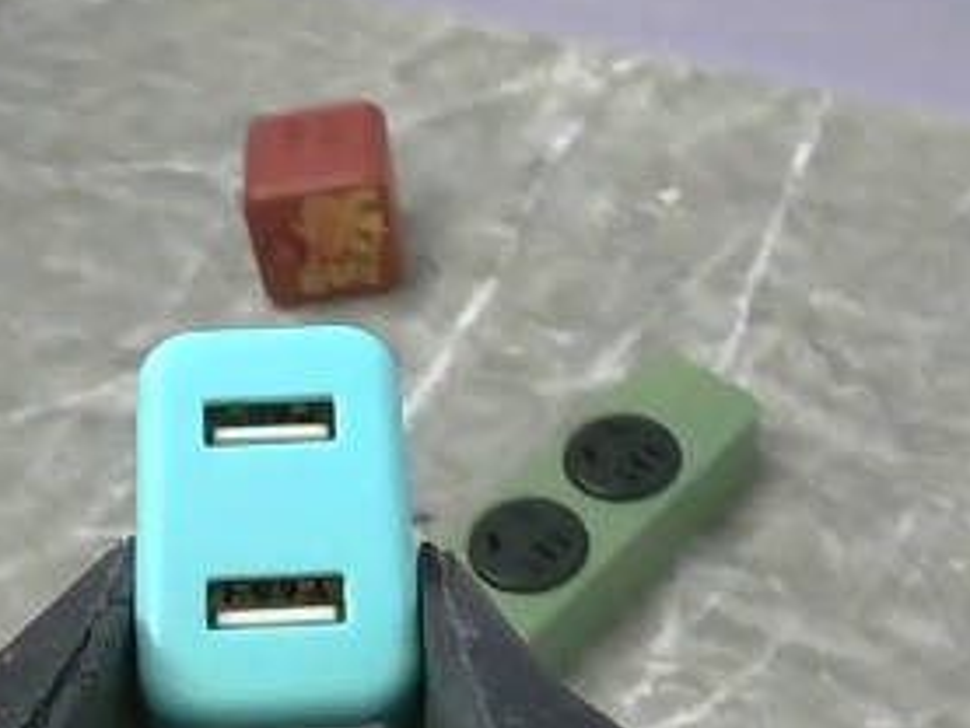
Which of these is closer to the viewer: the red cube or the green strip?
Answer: the green strip
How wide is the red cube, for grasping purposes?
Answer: approx. 2.2 inches
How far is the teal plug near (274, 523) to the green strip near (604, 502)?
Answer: approx. 12.3 inches
